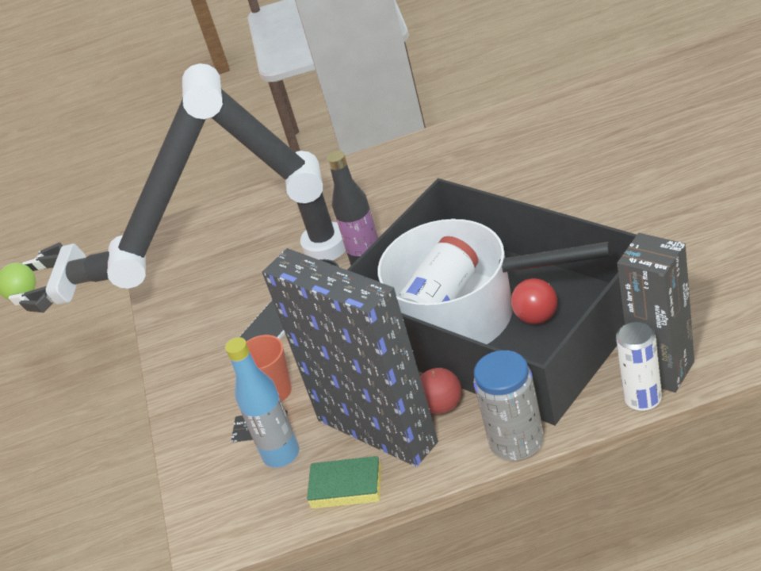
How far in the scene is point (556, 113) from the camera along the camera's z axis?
2361 mm

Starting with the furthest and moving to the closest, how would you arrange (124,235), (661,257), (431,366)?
(124,235)
(431,366)
(661,257)

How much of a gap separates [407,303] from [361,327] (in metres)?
0.27

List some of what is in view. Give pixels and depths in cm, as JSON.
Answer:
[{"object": "jar", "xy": [508, 405], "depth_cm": 167.2}, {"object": "bottle", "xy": [350, 208], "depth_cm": 204.2}]

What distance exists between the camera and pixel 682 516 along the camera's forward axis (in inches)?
103.86

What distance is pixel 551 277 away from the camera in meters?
2.02

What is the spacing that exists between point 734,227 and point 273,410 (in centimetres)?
81.8

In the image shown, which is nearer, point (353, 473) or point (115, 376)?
point (353, 473)

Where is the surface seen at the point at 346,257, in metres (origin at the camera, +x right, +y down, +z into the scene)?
(-0.059, -0.050, 2.177)

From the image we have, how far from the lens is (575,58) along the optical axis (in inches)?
159.09

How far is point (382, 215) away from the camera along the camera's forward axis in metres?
2.24

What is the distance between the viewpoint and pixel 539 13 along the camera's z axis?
429.8 cm

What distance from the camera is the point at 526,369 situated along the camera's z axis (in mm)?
1671

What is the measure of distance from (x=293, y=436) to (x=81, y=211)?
2381mm

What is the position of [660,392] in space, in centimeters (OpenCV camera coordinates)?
(40.1, 15.4, 176.5)

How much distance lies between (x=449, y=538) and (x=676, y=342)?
1138 millimetres

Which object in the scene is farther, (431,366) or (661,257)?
(431,366)

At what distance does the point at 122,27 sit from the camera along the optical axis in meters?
4.93
